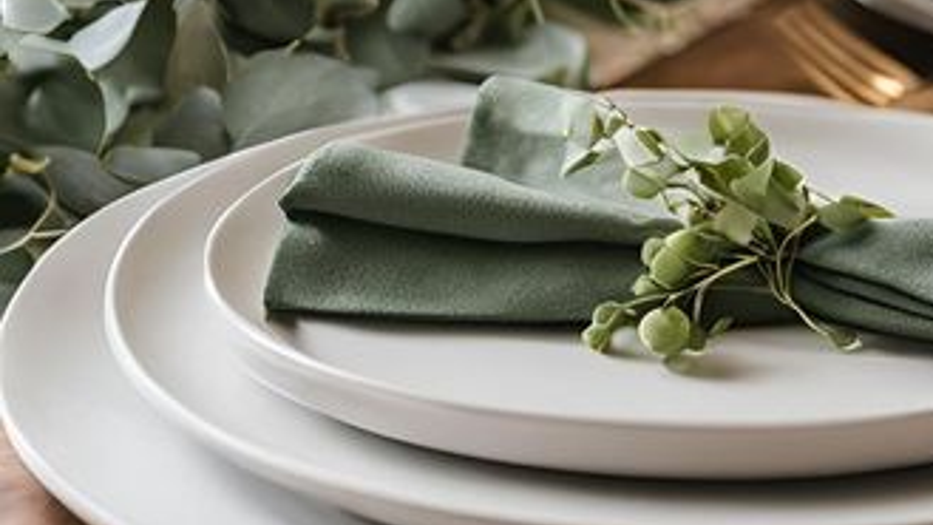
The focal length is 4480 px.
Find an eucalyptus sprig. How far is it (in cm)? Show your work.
Position in the image: (710, 231)
Opposite edges: (571, 146), (857, 339)
Size in pixels = √((857 - 571)² + (339 - 146)²) = 345 px
True size ≈ 8.7 cm
Distance = focal length × true size / size in pixels = 4480 × 8.7 / 345 = 113.0 cm
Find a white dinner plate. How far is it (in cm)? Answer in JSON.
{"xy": [628, 509], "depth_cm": 105.5}
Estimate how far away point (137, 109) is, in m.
1.32
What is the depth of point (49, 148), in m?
1.26
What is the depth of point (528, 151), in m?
1.19
